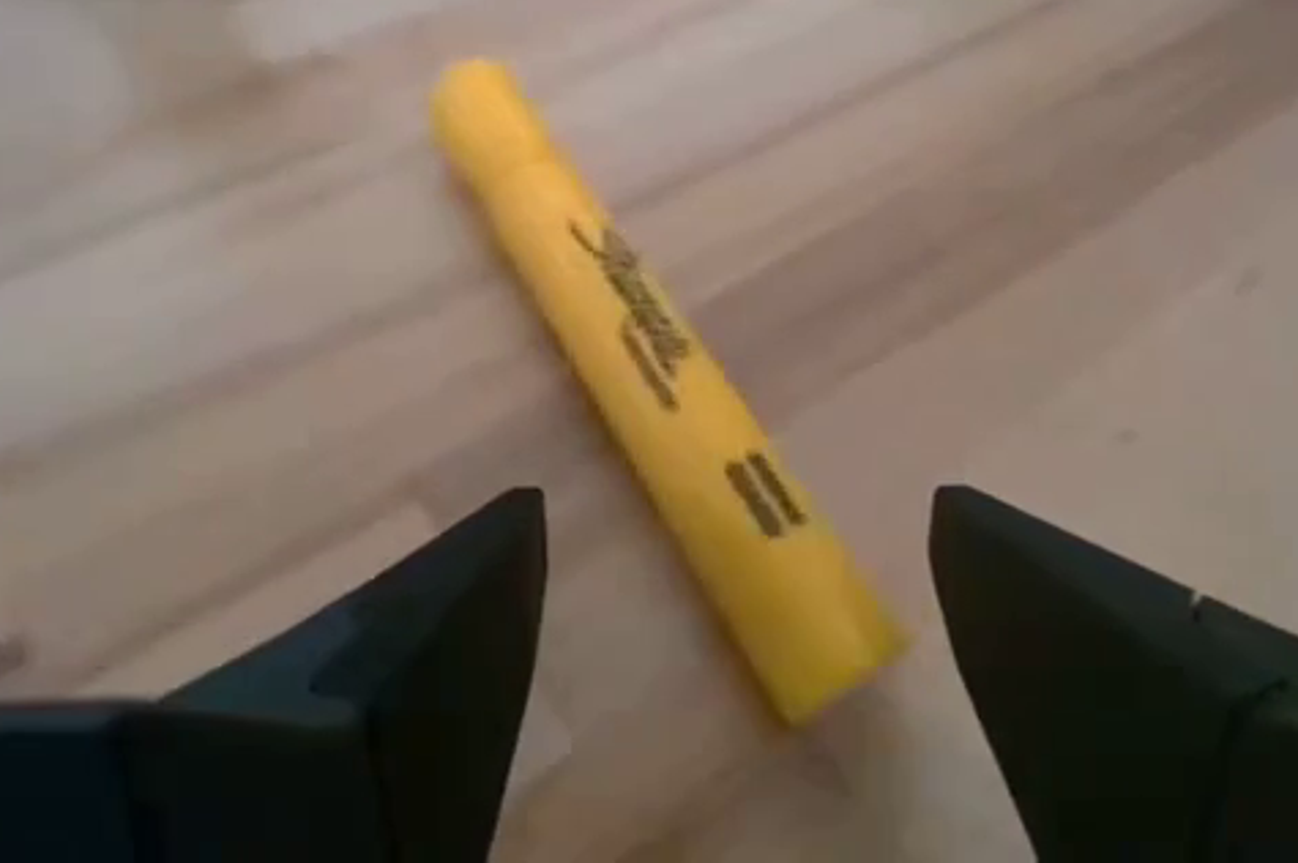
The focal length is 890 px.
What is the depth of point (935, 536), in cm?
10.6
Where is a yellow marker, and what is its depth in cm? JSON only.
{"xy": [812, 629], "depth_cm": 10.6}
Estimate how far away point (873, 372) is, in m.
0.145
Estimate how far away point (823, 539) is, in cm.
11.2
